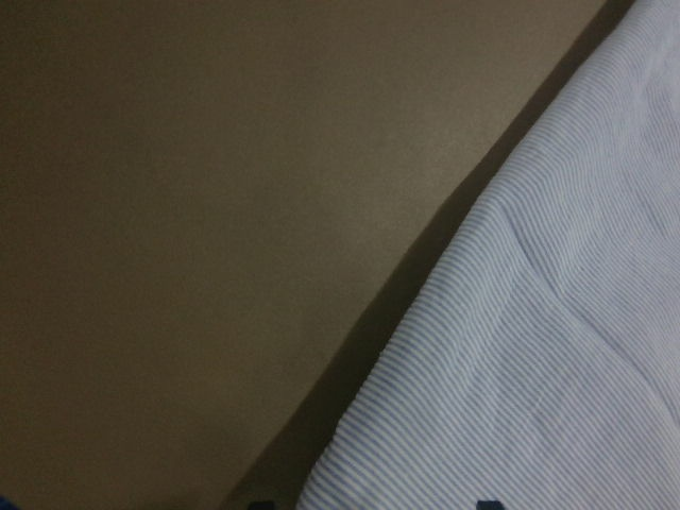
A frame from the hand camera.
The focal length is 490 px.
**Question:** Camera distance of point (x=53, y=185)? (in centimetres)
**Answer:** 13.3 centimetres

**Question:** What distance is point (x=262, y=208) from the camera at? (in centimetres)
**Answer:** 16.2 centimetres

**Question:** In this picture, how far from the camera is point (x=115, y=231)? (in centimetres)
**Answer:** 14.1 centimetres

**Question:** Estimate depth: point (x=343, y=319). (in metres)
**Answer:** 0.178 metres

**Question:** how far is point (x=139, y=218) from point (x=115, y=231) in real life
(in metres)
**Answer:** 0.008 metres

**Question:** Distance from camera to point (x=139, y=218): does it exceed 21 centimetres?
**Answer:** Nope

